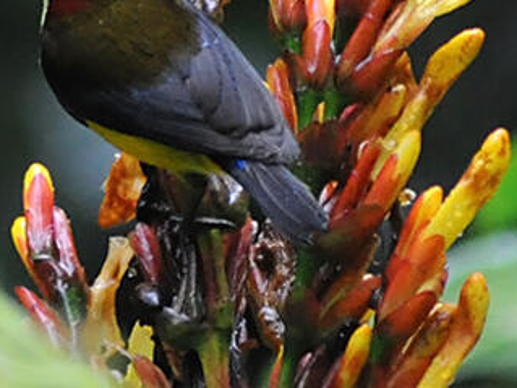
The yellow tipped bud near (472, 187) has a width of six millimetres.
